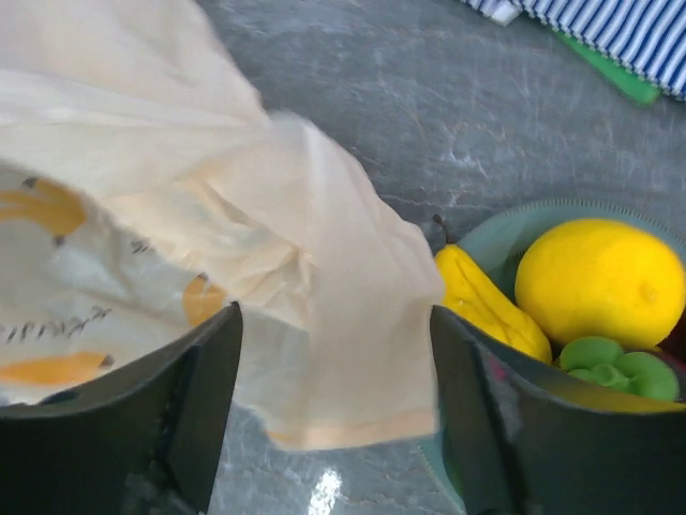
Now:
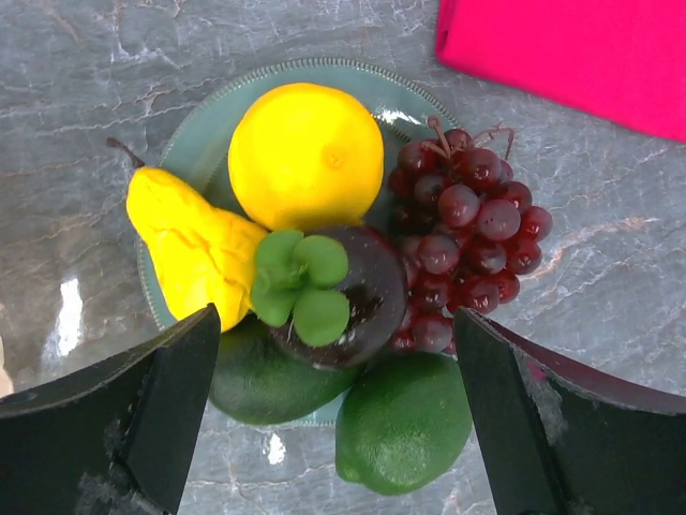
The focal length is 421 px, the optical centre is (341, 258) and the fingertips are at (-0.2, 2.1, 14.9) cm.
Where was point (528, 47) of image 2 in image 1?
out of view
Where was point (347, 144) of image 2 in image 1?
[663, 285]
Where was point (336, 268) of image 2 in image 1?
[669, 389]
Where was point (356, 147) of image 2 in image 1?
[668, 289]
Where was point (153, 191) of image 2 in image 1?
[461, 267]
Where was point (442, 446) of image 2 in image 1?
out of view
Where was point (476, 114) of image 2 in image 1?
out of view
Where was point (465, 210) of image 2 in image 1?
out of view
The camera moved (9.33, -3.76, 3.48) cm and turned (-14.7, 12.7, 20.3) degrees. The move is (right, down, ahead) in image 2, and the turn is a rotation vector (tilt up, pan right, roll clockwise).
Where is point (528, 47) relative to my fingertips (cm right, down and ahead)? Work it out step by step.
In image 1: out of view, so can't triangulate
Depth ~ 26.9 cm
Right of the camera ~ 12.2 cm
Down from the camera ~ -13.7 cm
From the fingertips = (right, down, depth) - fingertips = (12.2, -13.7, 26.9) - (-0.2, 2.1, 14.9) = (12.4, -15.8, 12.0) cm
Is that point where the fingertips would close? no
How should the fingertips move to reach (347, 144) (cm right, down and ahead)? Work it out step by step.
In image 1: (663, 285)
Lens distortion: small
With the camera's turn undone = (663, 285) rotated by (14.7, -12.7, -20.3) degrees = (519, 91)
Shift in x = 519 - 347 = 172 px
Pixels from centre = 519 - 341 = 178 px
Depth = (focal length * move right - pixels from centre * move ahead) / shift = (421 * 9.33 - 178 * 3.48) / 172 = (3927.93 - 619.44) / 172 = 3308.49 / 172 = 19.2 cm
Right of the camera = (x - centre x) * depth / focal length = (347 - 341) * 19.2 / 421 = 0.3 cm
Down from the camera = (y - centre y) * depth / focal length = (144 - 258) * 19.2 / 421 = -5.2 cm
From the fingertips = (right, down, depth) - fingertips = (0.3, -5.2, 19.2) - (-0.2, 2.1, 14.9) = (0.5, -7.3, 4.3) cm
Is that point where the fingertips would close? no
